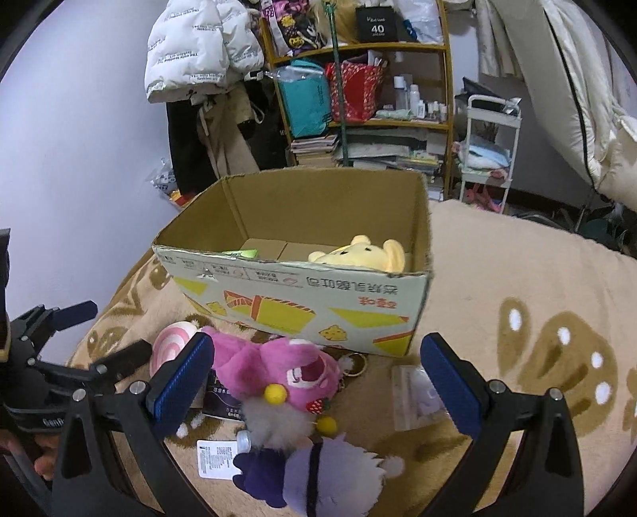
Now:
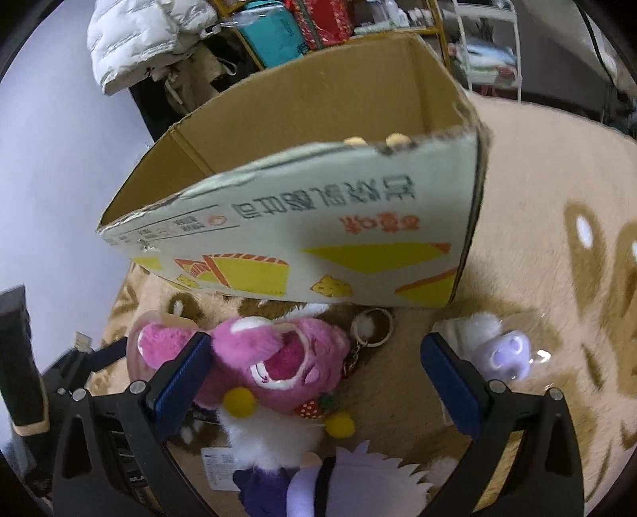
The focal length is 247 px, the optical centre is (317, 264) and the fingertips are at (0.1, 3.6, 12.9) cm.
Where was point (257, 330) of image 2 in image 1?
[307, 345]
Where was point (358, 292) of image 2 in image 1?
[349, 338]
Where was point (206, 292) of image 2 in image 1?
[226, 319]
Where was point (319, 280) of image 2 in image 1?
[328, 327]
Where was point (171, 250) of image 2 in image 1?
[229, 284]
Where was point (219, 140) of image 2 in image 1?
[259, 203]
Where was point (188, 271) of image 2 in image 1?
[228, 301]
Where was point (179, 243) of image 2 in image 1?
[243, 283]
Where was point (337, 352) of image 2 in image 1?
[333, 372]
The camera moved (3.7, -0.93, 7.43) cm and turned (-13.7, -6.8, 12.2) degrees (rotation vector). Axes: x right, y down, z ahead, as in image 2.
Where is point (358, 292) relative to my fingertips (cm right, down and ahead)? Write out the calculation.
Match in image 1: (349, 338)
Lens distortion: too large to triangulate
Depth by eye ≈ 12.7 cm
Right of the camera = (x − centre x) × depth ÷ focal length = (358 − 317) × 12.7 ÷ 247 = 2.1 cm
Down from the camera = (y − centre y) × depth ÷ focal length = (292 − 264) × 12.7 ÷ 247 = 1.4 cm
From the fingertips = (right, down, depth) − fingertips = (2.1, 1.4, 12.7) − (0.1, 3.6, 12.9) = (2.0, -2.2, -0.2) cm
Between the fingers? no
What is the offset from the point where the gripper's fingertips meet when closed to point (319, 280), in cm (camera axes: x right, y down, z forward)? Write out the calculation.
Match in image 1: (328, 327)
Lens distortion: small
Corrected for the turn = (328, 327) rotated by (13.7, 6.8, -12.2) degrees = (364, 261)
Shift in x = 364 − 319 = 45 px
Pixels from centre = 364 − 317 = 47 px
Depth = (focal length × move right − pixels from centre × move ahead) ÷ shift = (247 × 3.7 − 47 × 7.43) ÷ 45 = (913.9 − 349.21) ÷ 45 = 564.69 ÷ 45 = 12.5 cm
Right of the camera = (x − centre x) × depth ÷ focal length = (319 − 317) × 12.5 ÷ 247 = 0.1 cm
Down from the camera = (y − centre y) × depth ÷ focal length = (280 − 264) × 12.5 ÷ 247 = 0.8 cm
From the fingertips = (right, down, depth) − fingertips = (0.1, 0.8, 12.5) − (0.1, 3.6, 12.9) = (0.0, -2.8, -0.4) cm
Between the fingers? no
